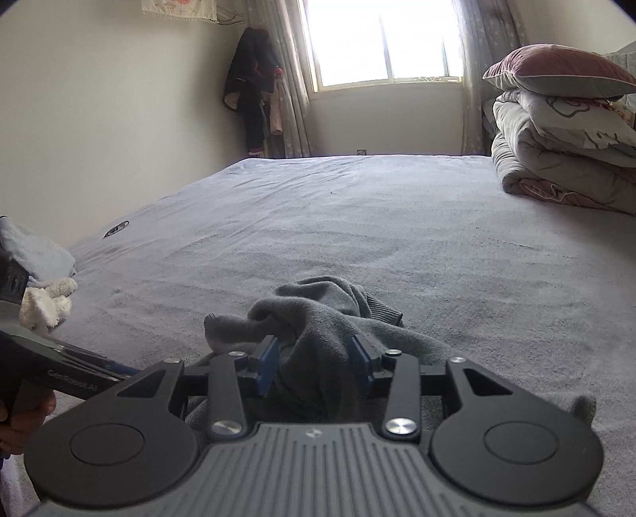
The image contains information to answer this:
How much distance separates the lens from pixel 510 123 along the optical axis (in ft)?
2.226

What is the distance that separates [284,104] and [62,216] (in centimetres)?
193.9

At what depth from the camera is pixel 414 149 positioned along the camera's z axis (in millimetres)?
2248

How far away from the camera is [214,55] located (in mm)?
1965

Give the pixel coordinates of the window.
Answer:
(351,43)

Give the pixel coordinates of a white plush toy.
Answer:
[45, 304]

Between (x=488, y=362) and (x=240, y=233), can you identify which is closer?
(x=488, y=362)

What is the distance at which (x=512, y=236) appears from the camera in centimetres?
46.0

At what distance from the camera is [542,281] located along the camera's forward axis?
327mm

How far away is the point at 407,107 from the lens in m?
2.098

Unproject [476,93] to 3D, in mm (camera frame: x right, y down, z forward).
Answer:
(1212, -1312, 1667)

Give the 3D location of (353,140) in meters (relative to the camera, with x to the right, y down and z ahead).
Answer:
(0.351, -1.140, 2.428)

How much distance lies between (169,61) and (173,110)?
16.60 inches

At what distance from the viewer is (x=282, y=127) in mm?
2376

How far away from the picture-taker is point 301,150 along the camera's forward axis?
2484 millimetres

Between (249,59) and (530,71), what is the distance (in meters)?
2.273

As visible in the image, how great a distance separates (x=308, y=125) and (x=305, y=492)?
278.4 centimetres

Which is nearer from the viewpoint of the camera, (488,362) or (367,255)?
(488,362)

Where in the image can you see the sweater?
(329, 318)

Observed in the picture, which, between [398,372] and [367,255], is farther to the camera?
[367,255]
